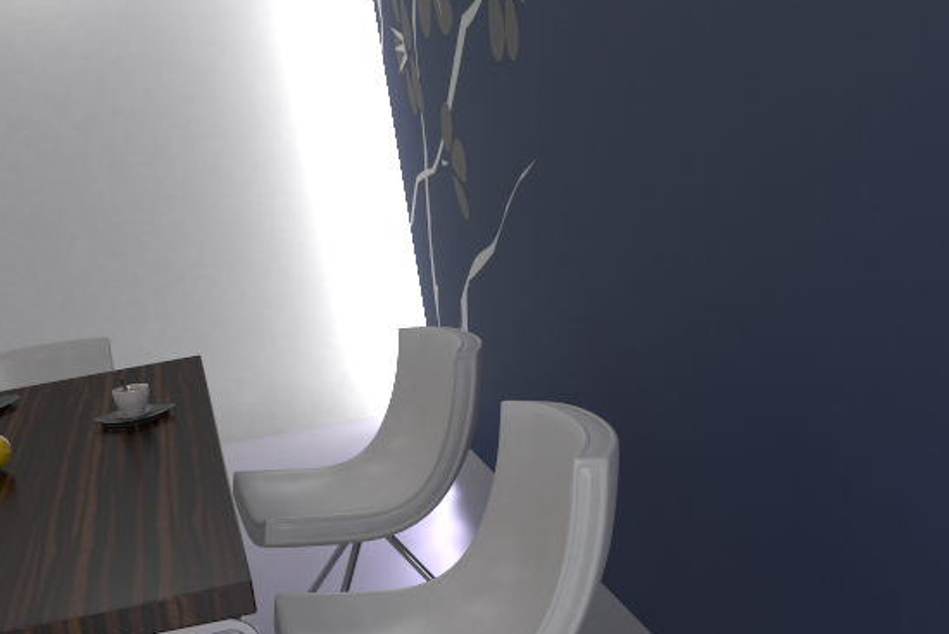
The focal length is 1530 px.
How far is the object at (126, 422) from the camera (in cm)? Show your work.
Edge pixels: (96, 420), (173, 405)
True span ≈ 17.5 cm
Apparent span = √((173 − 96)² + (420 − 405)²) = 78 px
Depth = focal length × true span ÷ apparent span = 1530 × 17.5 ÷ 78 = 343.3 cm
